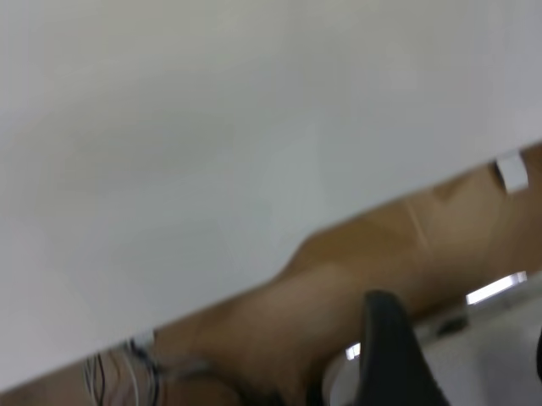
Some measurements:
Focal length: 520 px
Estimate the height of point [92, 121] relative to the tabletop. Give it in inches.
0.0 inches.
